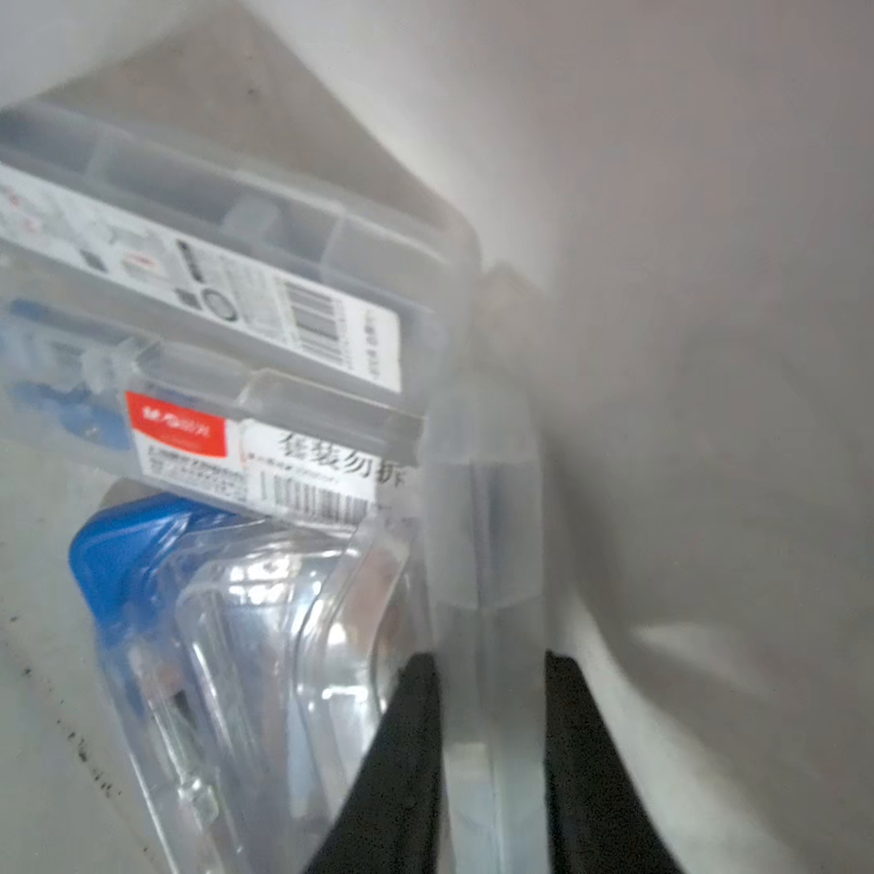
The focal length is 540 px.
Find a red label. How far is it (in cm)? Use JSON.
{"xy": [190, 430], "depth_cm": 9.9}
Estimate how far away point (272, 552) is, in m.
0.117
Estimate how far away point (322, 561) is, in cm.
11.5
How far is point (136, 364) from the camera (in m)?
0.093
